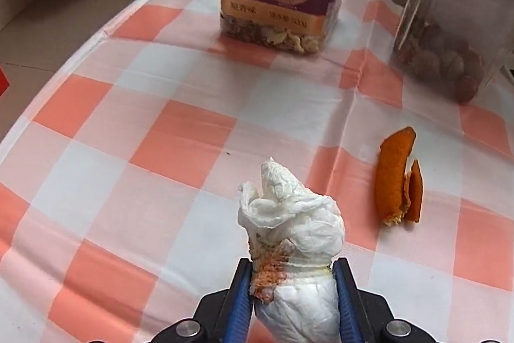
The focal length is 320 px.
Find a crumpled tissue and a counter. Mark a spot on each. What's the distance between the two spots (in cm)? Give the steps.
Crumpled tissue: at (295, 257), depth ≈ 10.7 cm
Counter: at (146, 139), depth ≈ 19.3 cm
Gap in the image plane ≈ 11.4 cm
Depth gap = 19.3 - 10.7 = 8.6 cm
Straight-line distance = sqrt(gap in the image plane^2 + depth gap^2) = sqrt(11.4^2 + 8.6^2) = 14.3 cm
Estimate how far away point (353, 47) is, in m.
0.257
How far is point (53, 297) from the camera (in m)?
0.137
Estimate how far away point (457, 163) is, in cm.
21.5
